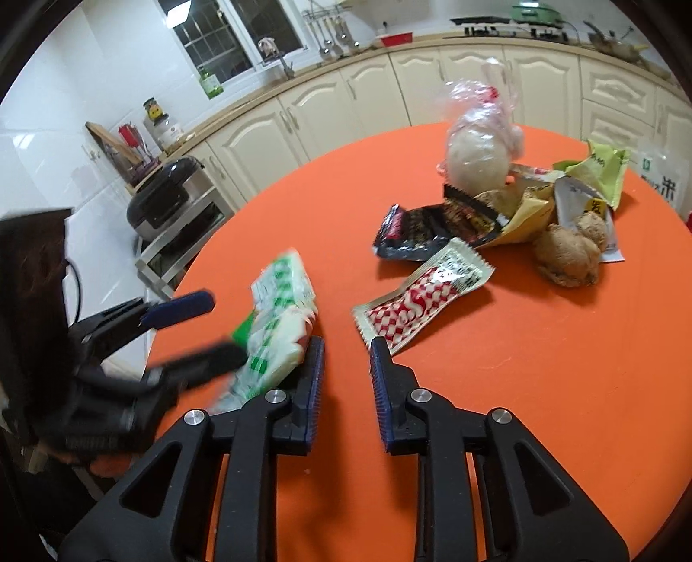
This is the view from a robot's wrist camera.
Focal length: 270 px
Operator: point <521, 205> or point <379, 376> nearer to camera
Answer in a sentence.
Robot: Point <379, 376> is closer to the camera.
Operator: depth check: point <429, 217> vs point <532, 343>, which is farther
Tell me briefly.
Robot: Point <429, 217>, by depth.
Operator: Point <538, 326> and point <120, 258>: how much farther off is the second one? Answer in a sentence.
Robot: It's 0.464 m deeper.
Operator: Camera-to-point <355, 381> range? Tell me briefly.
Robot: Roughly 0.131 m from the viewpoint.
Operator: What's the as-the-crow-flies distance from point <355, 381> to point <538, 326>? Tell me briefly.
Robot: Looks like 0.103 m.
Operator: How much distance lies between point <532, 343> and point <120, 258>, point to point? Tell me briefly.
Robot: 0.883 m or so.
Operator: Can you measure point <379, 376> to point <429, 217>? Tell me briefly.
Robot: Close to 0.126 m.
